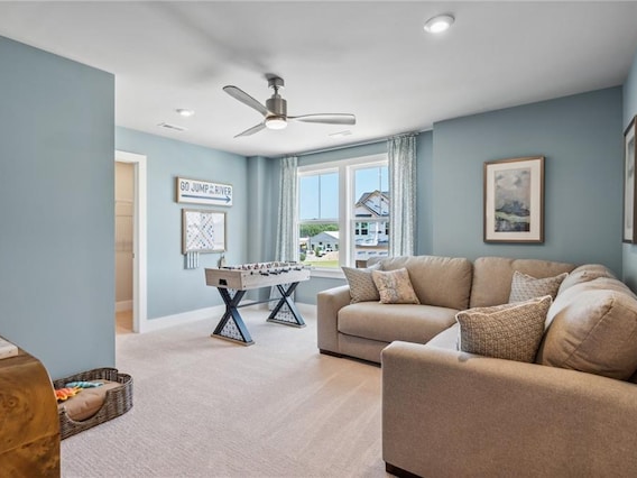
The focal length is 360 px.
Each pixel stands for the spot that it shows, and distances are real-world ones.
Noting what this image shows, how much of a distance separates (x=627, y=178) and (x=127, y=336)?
5.07m

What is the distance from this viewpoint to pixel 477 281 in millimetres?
3570

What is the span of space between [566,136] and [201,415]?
3.93 m

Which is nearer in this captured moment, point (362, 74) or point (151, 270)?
point (362, 74)

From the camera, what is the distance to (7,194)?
7.46 feet

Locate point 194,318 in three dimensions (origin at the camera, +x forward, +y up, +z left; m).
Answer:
(4.94, -1.10, 1.74)

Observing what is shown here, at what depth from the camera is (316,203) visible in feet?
18.6

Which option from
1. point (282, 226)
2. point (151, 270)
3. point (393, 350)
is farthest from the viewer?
point (282, 226)

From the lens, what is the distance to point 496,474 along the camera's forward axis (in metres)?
1.50

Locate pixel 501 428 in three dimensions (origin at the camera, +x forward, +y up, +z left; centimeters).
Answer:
(148, -77, -74)

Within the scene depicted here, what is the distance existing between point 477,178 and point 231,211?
3.47 meters

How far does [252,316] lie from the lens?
5.20 m

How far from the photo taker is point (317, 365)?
3322 millimetres

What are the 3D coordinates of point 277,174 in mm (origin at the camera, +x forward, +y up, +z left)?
(5896, 1063, 683)

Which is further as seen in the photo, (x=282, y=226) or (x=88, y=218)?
(x=282, y=226)

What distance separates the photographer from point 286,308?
16.9 ft

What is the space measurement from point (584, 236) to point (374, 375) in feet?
7.63

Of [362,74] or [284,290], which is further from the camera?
[284,290]

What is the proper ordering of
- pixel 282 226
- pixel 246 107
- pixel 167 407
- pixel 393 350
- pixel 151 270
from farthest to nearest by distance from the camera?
pixel 282 226 → pixel 151 270 → pixel 246 107 → pixel 167 407 → pixel 393 350

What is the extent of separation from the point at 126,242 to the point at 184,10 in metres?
4.77

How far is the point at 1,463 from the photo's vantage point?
2.84 ft

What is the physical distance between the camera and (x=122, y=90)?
309cm

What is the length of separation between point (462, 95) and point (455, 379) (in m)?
2.72
